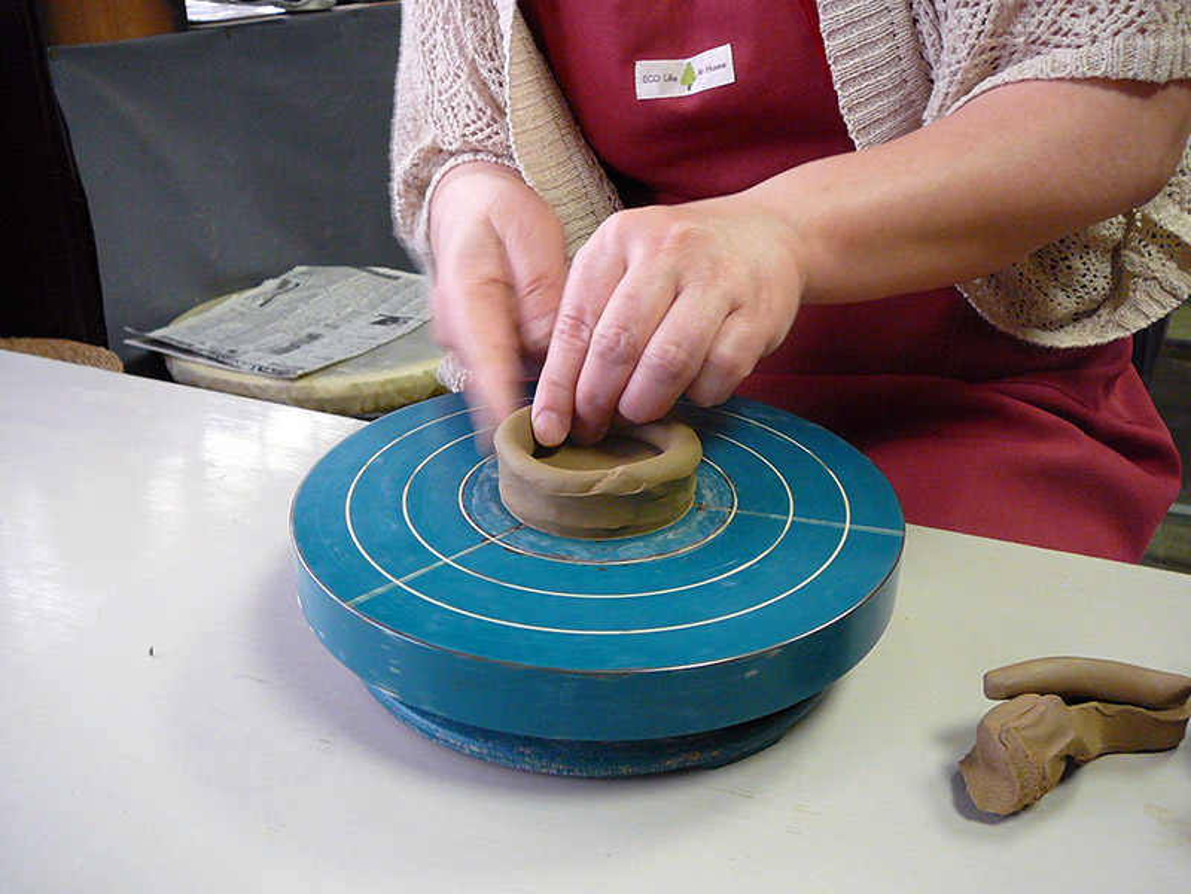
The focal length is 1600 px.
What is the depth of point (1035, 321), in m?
0.859
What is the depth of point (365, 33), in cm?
174.4
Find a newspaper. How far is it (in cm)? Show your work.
Location: (298, 321)
Endpoints: (125, 341), (423, 297)
Span in the image = sqrt((423 - 125)**2 + (341 - 297)**2) = 301 px
Real span ~ 27.5 cm
Distance from the camera = focal length * real span / span in the image = 1600 * 27.5 / 301 = 146.2 cm
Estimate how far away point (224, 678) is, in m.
0.705
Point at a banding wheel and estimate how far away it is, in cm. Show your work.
Location: (596, 601)
Endpoints: (301, 592), (891, 596)
Span in the image = sqrt((891 - 301)**2 + (596 - 592)**2) = 590 px
Real span ~ 24.1 cm
Distance from the camera = focal length * real span / span in the image = 1600 * 24.1 / 590 = 65.4 cm
